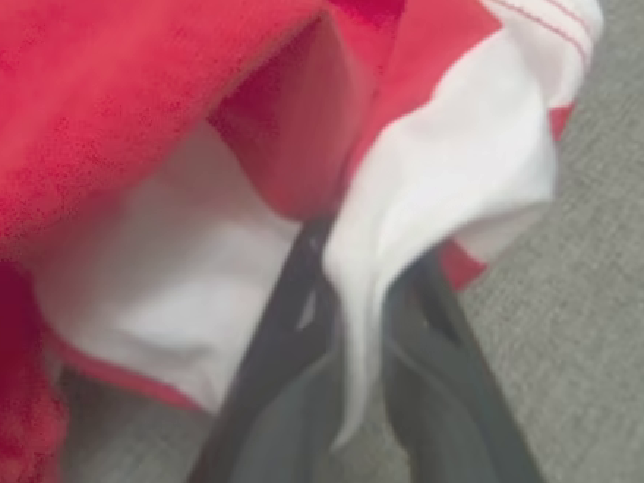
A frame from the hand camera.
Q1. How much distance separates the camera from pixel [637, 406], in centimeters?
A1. ~13.8 centimeters.

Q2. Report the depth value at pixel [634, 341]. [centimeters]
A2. ~14.4 centimeters.

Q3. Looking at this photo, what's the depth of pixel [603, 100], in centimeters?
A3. ~17.5 centimeters.

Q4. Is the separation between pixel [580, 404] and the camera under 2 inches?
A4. No.

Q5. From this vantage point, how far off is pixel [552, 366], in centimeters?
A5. ~14.0 centimeters.

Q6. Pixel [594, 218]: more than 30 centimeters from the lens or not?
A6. No.

